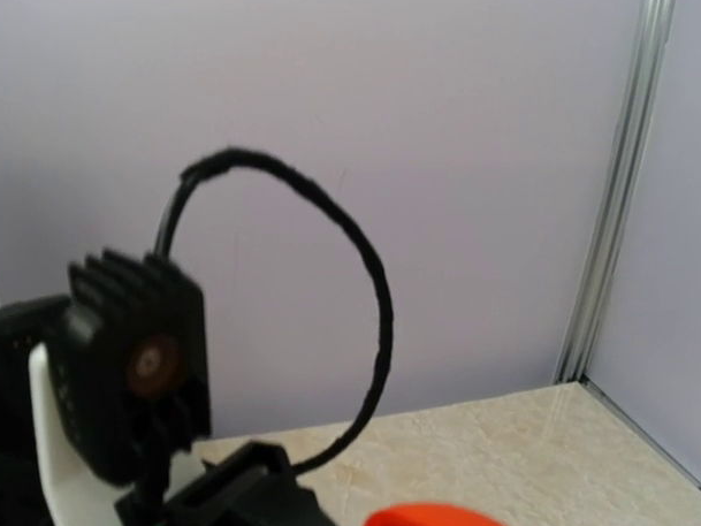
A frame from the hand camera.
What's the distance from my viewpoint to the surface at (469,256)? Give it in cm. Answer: Roughly 75.7 centimetres.
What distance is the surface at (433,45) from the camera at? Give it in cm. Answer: Roughly 62.4 centimetres.
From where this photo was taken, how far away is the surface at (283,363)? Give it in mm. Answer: Roughly 720 millimetres.
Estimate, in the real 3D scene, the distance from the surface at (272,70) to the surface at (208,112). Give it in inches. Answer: Roughly 3.0 inches.
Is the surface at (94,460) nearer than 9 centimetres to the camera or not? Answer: No.
